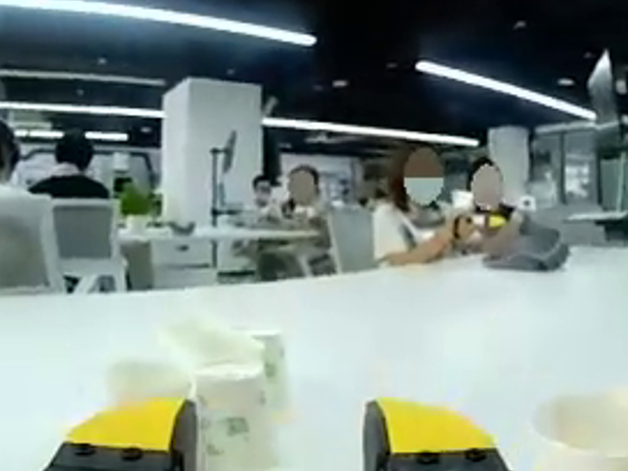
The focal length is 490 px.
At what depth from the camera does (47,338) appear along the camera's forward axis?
2.245ft

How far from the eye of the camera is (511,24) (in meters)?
3.754

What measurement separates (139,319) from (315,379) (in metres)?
0.415

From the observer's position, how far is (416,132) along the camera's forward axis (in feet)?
16.961

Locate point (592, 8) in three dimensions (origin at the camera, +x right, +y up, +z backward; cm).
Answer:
(237.1, 181.5, -328.8)

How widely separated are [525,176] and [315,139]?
234.8cm

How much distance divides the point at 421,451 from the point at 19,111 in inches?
236.70

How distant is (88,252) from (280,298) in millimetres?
1302

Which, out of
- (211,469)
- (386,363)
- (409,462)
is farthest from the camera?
(386,363)

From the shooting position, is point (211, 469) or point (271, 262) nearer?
point (211, 469)

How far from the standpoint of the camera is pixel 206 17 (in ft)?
11.635

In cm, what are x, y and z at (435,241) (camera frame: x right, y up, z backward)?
(40.8, -2.4, -162.1)

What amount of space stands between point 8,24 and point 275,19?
2502 millimetres

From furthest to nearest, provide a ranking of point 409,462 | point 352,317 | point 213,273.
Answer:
1. point 213,273
2. point 352,317
3. point 409,462

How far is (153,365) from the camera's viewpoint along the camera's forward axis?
361 millimetres

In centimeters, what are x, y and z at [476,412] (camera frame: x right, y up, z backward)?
(16.6, -18.3, -46.0)

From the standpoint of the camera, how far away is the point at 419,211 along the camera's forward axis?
1847 mm

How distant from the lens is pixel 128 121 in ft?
17.363

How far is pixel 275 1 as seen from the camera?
3.484 metres

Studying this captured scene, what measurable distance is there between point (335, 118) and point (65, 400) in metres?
5.054

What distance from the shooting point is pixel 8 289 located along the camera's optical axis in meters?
1.182

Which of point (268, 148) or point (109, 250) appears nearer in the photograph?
point (109, 250)

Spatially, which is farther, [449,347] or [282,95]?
[282,95]
